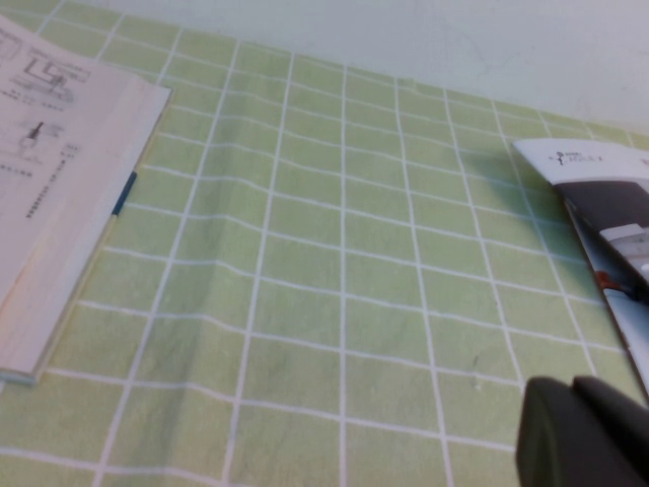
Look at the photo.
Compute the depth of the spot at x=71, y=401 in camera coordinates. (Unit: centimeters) 26.7 cm
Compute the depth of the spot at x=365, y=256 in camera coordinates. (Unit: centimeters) 38.4 cm
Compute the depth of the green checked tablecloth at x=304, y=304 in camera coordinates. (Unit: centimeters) 34.2 cm
